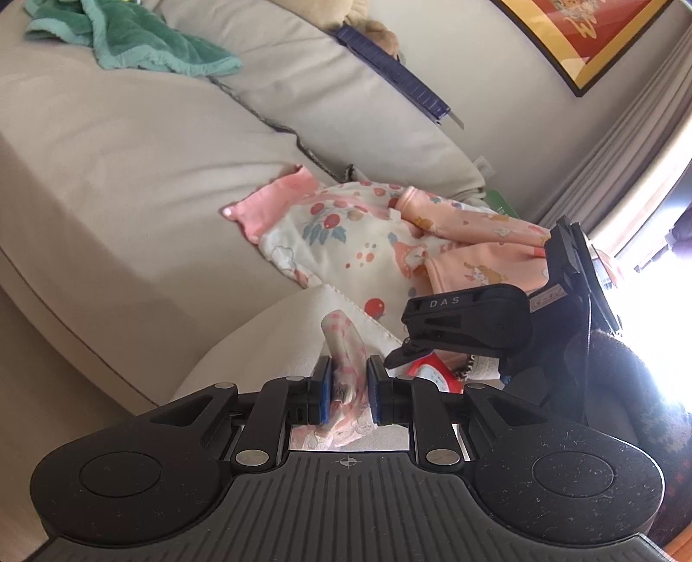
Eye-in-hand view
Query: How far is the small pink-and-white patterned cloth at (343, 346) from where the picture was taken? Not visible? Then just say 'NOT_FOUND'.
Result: 14 cm
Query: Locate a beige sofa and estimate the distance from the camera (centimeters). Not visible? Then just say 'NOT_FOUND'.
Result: (108, 172), 28 cm
